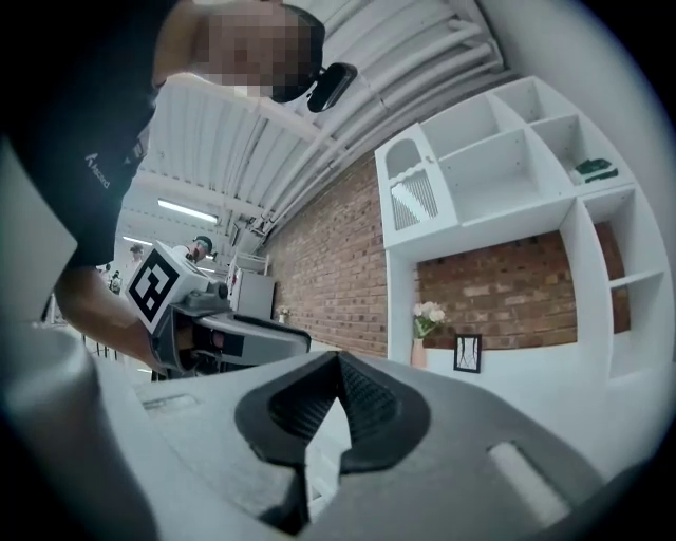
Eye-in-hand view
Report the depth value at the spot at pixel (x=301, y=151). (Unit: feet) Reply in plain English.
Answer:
The picture puts the spot at pixel (x=301, y=151) at a depth of 6 feet.
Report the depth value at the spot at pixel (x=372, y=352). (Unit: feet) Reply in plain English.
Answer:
The picture puts the spot at pixel (x=372, y=352) at a depth of 3 feet.
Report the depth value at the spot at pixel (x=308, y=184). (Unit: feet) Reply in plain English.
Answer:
The picture puts the spot at pixel (x=308, y=184) at a depth of 6 feet.
